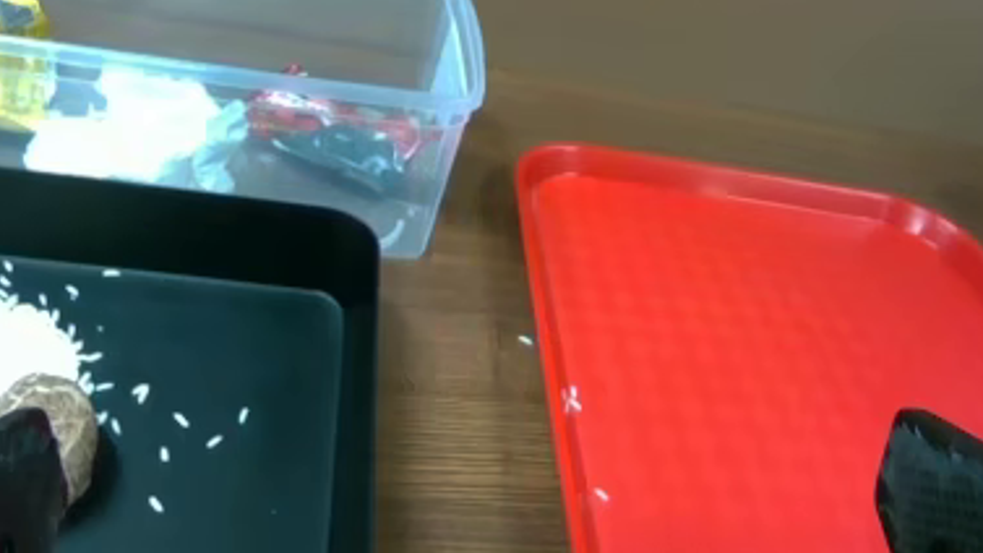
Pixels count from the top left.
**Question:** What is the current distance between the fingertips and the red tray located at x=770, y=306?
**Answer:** Around 0.389 meters.

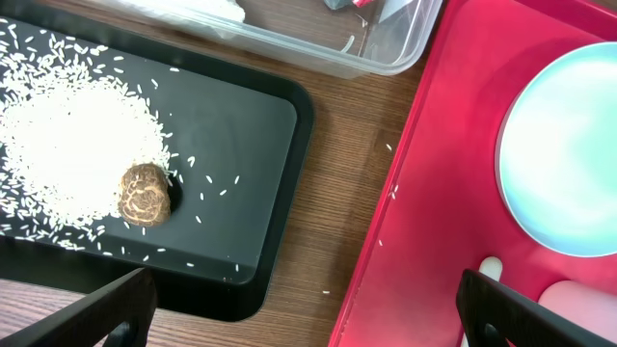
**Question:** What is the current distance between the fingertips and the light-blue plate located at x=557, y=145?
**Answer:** Around 0.305 meters.

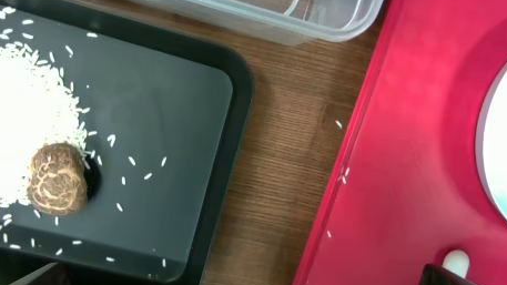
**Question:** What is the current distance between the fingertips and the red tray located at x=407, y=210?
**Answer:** Around 0.232 meters.

